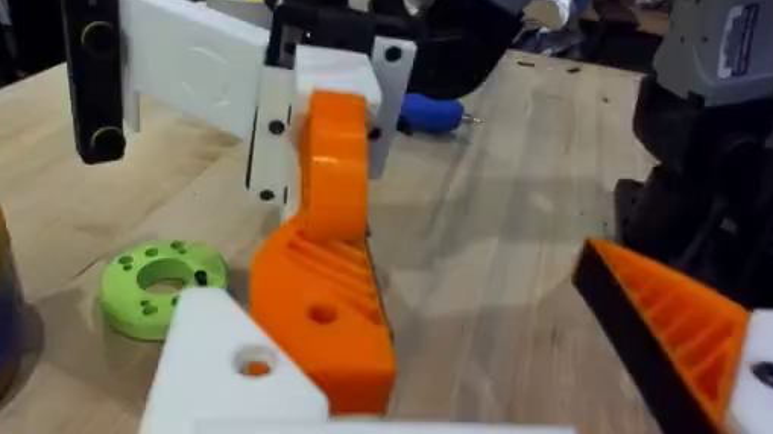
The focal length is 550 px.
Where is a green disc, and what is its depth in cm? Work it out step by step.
Position in the image: (184, 264)
Edge pixels: (110, 322), (203, 245)
Size in pixels = √((203 - 110)² + (322 - 245)²) = 121 px
True size ≈ 8.6 cm
Depth = focal length × true size / size in pixels = 550 × 8.6 / 121 = 39.1 cm
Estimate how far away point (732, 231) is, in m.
0.425
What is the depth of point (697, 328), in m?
0.172
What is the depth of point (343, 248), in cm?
18.0
